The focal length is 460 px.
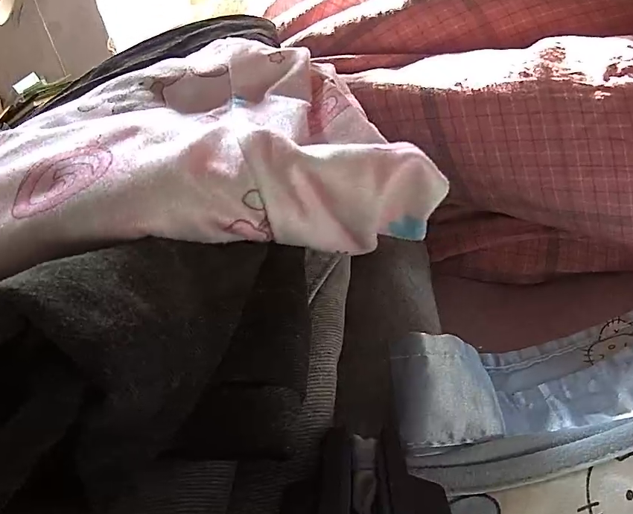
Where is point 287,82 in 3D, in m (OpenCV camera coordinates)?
(-0.011, -0.060, 0.149)

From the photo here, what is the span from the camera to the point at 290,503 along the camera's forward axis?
3.26 inches

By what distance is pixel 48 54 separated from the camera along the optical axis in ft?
3.963

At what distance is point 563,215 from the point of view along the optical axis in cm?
20.3

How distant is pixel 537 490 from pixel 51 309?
0.450 ft

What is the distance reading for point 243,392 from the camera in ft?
0.315

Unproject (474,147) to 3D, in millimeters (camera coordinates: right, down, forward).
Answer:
(74, -54, 207)

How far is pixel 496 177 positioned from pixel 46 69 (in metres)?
1.541

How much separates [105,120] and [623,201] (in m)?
0.212

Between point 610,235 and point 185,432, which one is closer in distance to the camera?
point 185,432

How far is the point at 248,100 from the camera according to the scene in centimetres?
14.4

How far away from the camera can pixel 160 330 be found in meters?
0.077

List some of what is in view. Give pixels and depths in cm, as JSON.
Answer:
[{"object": "soft pink printed garment", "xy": [146, 185], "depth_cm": 9.3}]

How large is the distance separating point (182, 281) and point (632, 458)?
0.152 metres

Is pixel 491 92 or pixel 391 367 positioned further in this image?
pixel 491 92

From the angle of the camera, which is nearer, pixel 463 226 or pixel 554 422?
pixel 554 422

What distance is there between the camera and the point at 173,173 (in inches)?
3.76

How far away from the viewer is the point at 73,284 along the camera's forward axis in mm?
69
